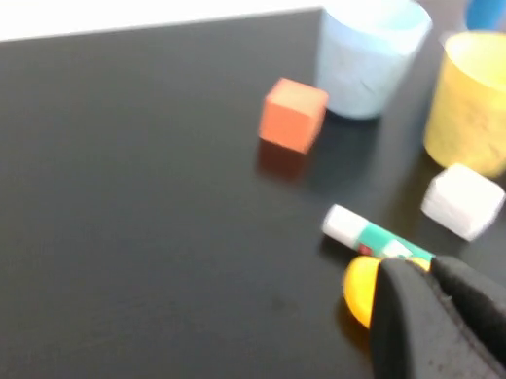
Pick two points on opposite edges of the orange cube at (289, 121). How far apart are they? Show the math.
True span ≈ 5.0 cm
Opposite edges: (281, 146), (302, 84)
Span in the image = √((302 − 281)² + (146 − 84)²) = 65 px
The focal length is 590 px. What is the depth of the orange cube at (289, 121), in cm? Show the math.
Distance = focal length × true span ÷ span in the image = 590 × 5.0 ÷ 65 = 45.4 cm
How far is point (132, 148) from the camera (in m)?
0.444
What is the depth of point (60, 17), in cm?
59.6
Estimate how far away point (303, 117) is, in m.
0.431
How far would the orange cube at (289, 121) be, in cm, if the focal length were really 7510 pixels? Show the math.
Distance = focal length × true span ÷ span in the image = 7510 × 5.0 ÷ 65 = 577.7 cm
